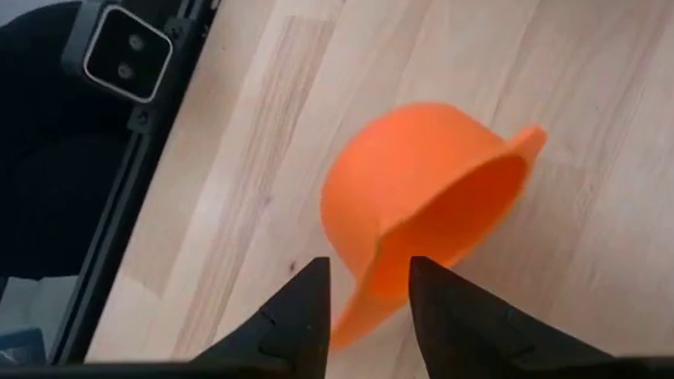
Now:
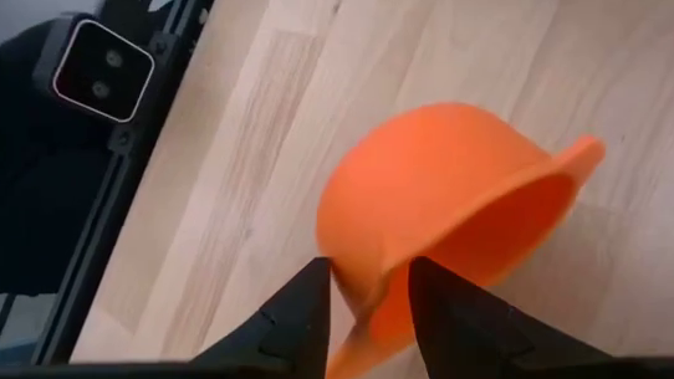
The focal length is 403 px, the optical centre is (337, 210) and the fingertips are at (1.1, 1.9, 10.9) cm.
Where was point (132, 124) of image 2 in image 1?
[151, 104]
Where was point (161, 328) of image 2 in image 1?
[185, 295]
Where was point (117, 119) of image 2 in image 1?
[139, 99]
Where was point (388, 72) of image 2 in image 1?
[394, 55]
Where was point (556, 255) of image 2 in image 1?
[538, 212]
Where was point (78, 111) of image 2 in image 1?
[102, 92]
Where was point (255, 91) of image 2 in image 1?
[269, 73]
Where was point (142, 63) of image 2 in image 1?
[161, 47]
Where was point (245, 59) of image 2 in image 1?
[259, 42]
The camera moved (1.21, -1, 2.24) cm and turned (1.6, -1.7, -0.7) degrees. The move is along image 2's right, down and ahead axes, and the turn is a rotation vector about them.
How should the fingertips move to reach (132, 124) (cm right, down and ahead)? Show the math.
Same point in image 1: (151, 104)
Lens distortion: small
Corrected for the turn = (151, 104) rotated by (-1.6, 1.7, 0.7) degrees = (168, 115)
Shift in x = 168 - 132 = 36 px
Pixels from centre = 168 - 337 = -169 px
Depth = (focal length * move right - pixels from centre * move ahead) / shift = (403 * 1.21 - (-169) * 2.24) / 36 = (487.63 - (-378.56)) / 36 = 866.19 / 36 = 24.1 cm
Right of the camera: about -12.4 cm
Down from the camera: about -5.2 cm
From the fingertips = (right, down, depth) - fingertips = (-12.4, -5.2, 24.1) - (1.1, 1.9, 10.9) = (-13.5, -7.1, 13.2) cm
If I closed now, would that point be between the fingertips? no
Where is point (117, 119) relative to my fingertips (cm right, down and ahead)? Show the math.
Same point in image 1: (139, 99)
Lens distortion: small
Corrected for the turn = (139, 99) rotated by (-1.6, 1.7, 0.7) degrees = (156, 110)
Shift in x = 156 - 117 = 39 px
Pixels from centre = 156 - 337 = -181 px
Depth = (focal length * move right - pixels from centre * move ahead) / shift = (403 * 1.21 - (-181) * 2.24) / 39 = (487.63 - (-405.44)) / 39 = 893.07 / 39 = 22.9 cm
Right of the camera = (x - centre x) * depth / focal length = (117 - 337) * 22.9 / 403 = -12.5 cm
Down from the camera = (y - centre y) * depth / focal length = (119 - 210) * 22.9 / 403 = -5.2 cm
From the fingertips = (right, down, depth) - fingertips = (-12.5, -5.2, 22.9) - (1.1, 1.9, 10.9) = (-13.6, -7.1, 12.0) cm
If I closed now, would that point be between the fingertips? no
